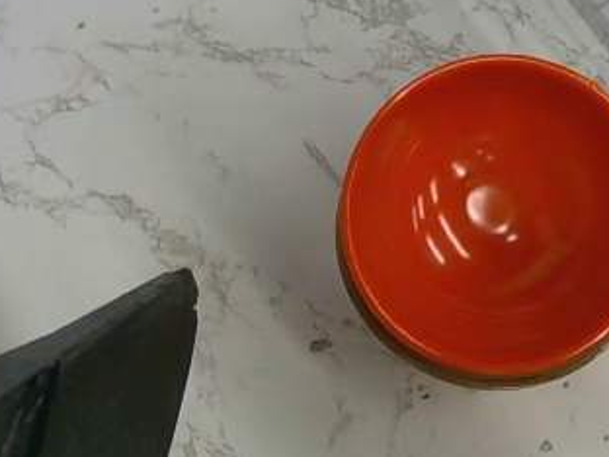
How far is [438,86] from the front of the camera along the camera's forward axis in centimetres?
26.1

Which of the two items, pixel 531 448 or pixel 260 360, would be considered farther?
pixel 260 360

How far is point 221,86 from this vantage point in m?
0.398

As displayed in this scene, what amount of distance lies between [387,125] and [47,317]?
20.1cm

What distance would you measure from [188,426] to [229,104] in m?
0.157

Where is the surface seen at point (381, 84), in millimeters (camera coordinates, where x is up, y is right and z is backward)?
(73, 40, -387)

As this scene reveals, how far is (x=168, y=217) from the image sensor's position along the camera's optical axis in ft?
1.257

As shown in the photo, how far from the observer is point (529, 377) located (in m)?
0.260

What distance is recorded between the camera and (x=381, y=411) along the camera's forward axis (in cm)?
34.4

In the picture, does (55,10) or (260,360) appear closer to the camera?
(260,360)

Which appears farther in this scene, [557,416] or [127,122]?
[127,122]

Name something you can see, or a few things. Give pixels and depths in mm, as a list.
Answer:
- orange bowl (496, 213): 283 mm

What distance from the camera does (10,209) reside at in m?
0.396

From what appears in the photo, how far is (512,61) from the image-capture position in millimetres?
255

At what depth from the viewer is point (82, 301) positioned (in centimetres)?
37.8

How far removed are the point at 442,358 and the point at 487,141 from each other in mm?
81

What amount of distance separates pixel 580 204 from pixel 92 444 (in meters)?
0.214

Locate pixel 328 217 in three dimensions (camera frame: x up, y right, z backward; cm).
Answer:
(0.5, 1.3, -37.2)
